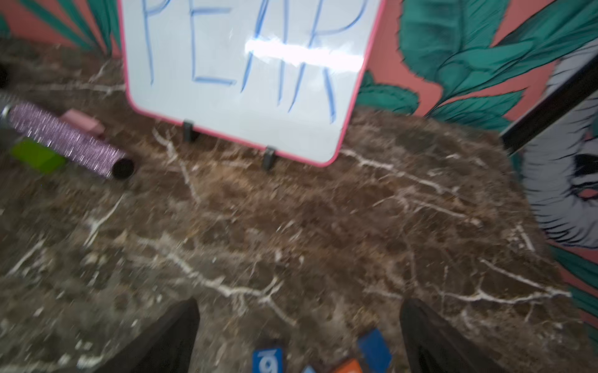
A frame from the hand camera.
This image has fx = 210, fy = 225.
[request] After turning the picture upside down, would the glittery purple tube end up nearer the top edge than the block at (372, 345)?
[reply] no
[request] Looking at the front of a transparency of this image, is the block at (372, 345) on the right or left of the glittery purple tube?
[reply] right
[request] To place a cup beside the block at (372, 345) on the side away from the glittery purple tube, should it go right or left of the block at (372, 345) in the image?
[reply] right
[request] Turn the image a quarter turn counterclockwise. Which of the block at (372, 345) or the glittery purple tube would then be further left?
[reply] the glittery purple tube
